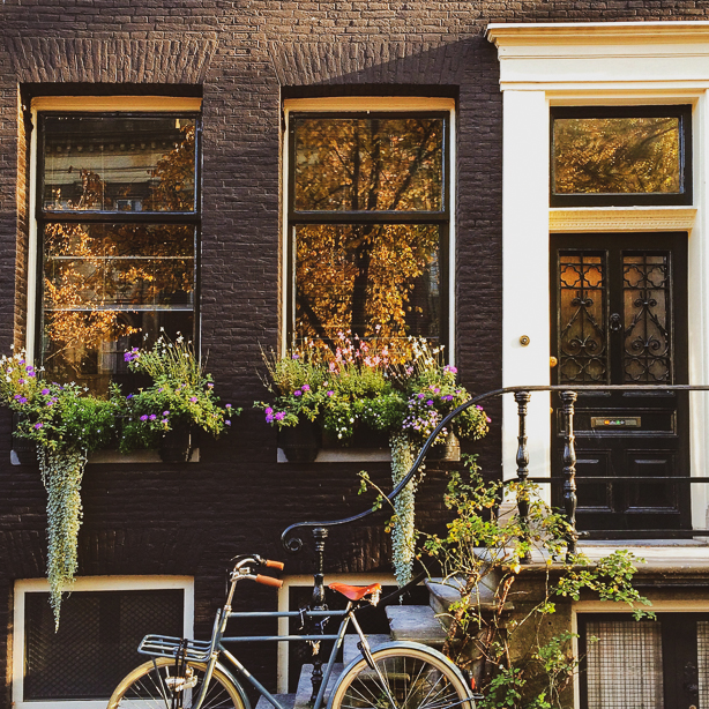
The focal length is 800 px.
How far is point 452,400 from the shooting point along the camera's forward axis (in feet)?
18.9

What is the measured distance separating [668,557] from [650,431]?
5.39ft

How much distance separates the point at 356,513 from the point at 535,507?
1660 millimetres

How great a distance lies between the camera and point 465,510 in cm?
503

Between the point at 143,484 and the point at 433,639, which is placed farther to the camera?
the point at 143,484

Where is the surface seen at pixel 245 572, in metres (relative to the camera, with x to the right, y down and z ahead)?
(-0.60, 1.20, 4.44)

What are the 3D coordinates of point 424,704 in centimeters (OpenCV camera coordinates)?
(39, 193, 439)

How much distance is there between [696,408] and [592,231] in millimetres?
1581

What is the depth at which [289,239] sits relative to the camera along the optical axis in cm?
641

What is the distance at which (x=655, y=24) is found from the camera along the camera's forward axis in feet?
19.7

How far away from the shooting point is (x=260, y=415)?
6.02 m

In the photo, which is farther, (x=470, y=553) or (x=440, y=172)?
(x=440, y=172)

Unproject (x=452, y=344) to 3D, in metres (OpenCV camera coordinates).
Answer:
(0.76, -0.08, 6.25)

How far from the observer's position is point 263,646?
19.3 feet

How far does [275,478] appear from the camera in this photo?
19.6 ft

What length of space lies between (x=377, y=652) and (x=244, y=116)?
404 cm

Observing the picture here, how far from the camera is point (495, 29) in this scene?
6.07 meters

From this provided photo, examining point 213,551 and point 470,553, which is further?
point 213,551

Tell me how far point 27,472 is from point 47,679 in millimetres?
1524

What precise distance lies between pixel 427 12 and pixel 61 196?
321cm

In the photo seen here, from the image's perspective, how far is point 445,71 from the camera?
20.3 ft
